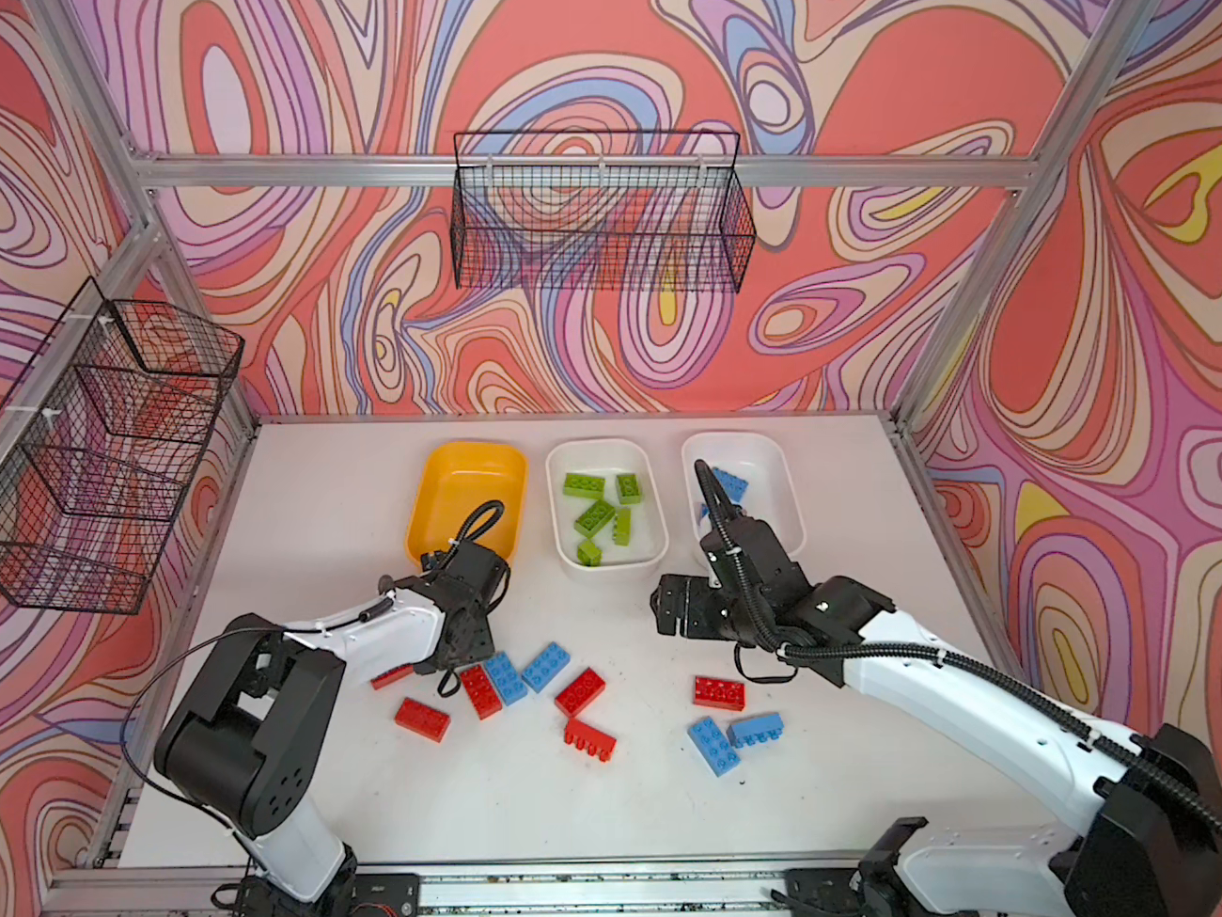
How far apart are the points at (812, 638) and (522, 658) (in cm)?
45.8
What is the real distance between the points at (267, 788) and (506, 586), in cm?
39.4
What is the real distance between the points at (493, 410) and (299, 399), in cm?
35.3
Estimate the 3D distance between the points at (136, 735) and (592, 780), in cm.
61.1
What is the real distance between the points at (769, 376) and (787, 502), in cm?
28.7
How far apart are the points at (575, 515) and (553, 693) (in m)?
0.295
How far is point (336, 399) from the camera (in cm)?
125.9
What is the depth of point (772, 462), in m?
1.131
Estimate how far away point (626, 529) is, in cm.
108.1
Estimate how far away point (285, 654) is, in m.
0.515
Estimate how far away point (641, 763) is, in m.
0.855
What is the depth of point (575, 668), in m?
0.934
